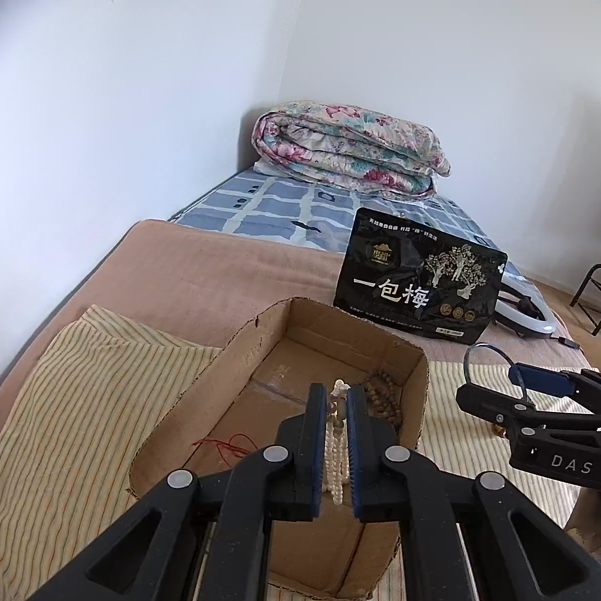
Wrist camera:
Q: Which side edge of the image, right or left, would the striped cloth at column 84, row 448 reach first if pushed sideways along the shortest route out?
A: left
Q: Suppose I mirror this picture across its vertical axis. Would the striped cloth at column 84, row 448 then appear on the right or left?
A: right
